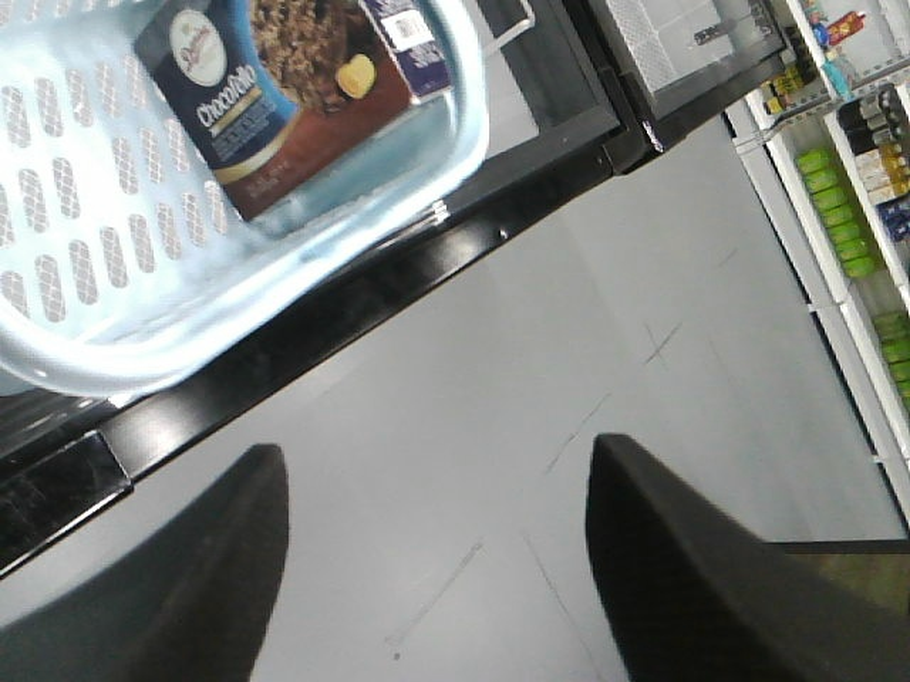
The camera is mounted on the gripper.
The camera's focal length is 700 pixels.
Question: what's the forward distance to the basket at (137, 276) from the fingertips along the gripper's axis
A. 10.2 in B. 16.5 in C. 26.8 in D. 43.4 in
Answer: A.

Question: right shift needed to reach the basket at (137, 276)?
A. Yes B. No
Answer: B.

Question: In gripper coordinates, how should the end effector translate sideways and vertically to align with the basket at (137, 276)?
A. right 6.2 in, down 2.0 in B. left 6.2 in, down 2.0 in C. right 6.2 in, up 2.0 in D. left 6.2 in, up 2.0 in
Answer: B.

